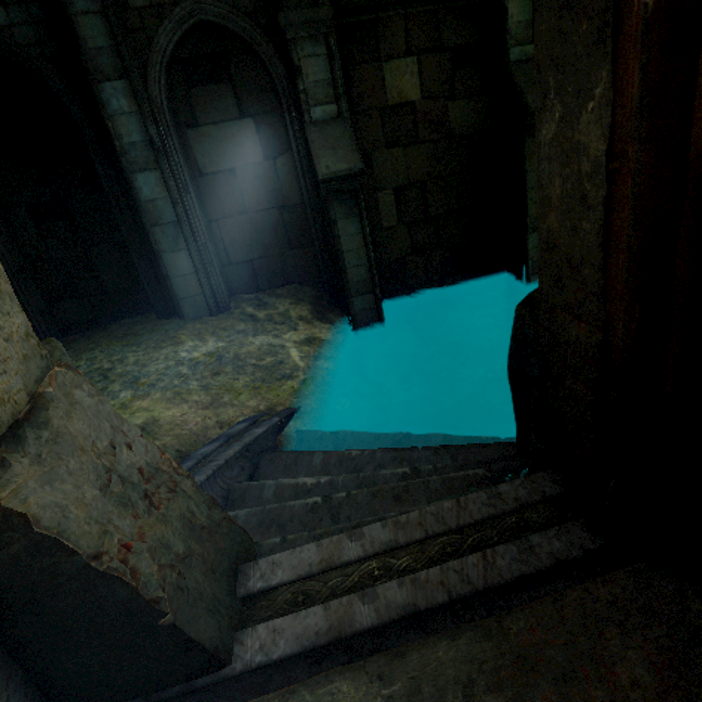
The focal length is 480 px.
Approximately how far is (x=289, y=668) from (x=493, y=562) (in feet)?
3.08

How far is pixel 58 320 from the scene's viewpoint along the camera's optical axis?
8.76m

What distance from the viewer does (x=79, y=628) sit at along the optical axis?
71.2 inches

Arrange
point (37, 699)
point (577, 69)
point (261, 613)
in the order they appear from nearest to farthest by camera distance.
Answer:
point (577, 69), point (37, 699), point (261, 613)

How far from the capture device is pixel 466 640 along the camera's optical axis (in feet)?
6.22

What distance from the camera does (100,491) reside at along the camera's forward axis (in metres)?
1.87

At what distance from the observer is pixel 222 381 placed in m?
6.99

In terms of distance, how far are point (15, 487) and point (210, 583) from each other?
3.05 feet

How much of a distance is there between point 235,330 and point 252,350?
2.06 ft

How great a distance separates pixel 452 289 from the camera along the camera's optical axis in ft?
30.8

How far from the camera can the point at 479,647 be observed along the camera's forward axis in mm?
1863

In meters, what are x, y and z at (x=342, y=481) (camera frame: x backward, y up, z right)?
(-4.54, -1.18, -0.06)

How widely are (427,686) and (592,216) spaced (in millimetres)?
1794

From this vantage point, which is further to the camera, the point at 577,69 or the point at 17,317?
the point at 17,317

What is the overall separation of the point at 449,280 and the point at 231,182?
444 cm

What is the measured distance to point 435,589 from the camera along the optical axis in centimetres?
210

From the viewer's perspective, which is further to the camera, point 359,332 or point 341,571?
point 359,332

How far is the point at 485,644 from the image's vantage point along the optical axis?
187 cm

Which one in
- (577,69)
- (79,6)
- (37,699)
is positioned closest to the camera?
(577,69)

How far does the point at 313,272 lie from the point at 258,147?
2.41 m

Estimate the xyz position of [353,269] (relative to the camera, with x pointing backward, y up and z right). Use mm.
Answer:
(-7869, 1376, 50)

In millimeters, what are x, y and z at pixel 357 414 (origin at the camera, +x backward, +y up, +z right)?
(-6686, -845, 110)

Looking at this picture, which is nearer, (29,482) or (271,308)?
(29,482)
